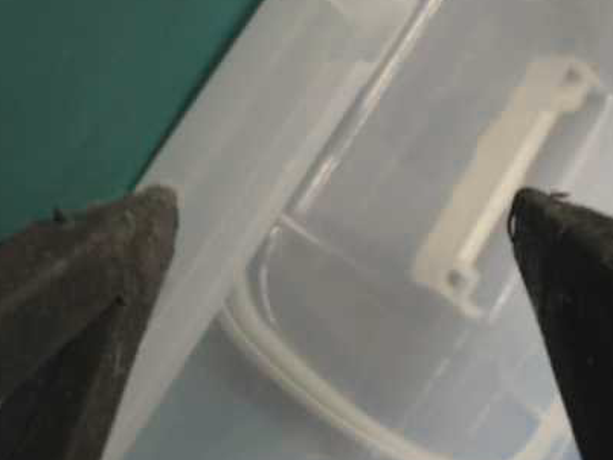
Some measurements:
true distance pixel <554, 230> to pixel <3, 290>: 7.8 cm
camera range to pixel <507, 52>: 26.7 cm
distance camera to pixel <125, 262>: 14.1 cm
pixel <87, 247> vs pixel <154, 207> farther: pixel <154, 207>
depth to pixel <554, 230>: 14.3 cm
